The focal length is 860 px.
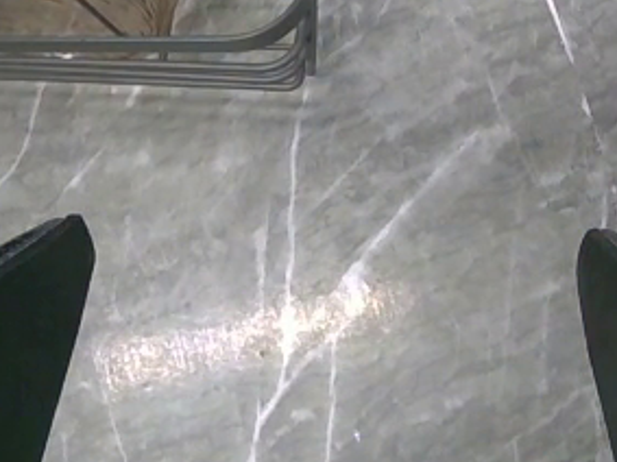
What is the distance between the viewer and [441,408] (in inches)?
13.33

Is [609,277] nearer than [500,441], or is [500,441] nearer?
[609,277]

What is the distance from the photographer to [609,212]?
34.0 cm

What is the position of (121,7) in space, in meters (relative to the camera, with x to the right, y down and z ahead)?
(-0.080, -0.096, 0.363)

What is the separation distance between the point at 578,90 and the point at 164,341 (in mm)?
202

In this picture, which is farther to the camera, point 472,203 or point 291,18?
point 472,203

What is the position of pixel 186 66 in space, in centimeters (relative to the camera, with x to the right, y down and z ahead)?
(-5.3, -7.3, 37.5)

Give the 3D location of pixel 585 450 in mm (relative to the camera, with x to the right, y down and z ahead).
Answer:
(105, 83, 326)

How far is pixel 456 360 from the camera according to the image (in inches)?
13.41

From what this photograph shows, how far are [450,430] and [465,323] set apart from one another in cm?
4.1

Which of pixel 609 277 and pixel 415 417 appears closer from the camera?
pixel 609 277

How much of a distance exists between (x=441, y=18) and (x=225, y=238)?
134 millimetres

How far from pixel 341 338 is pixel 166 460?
0.08 m

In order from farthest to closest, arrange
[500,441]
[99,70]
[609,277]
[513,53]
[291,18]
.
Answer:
[99,70]
[513,53]
[500,441]
[291,18]
[609,277]

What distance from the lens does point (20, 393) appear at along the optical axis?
0.13m

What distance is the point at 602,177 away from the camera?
343mm

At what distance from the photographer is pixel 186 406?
0.36 metres

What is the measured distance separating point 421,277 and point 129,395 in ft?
0.42

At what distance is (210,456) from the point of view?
13.85 inches

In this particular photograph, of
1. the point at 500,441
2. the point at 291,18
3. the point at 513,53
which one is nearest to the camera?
the point at 291,18

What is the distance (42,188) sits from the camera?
1.266 ft

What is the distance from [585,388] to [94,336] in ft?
0.66

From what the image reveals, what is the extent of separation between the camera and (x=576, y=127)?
1.142ft
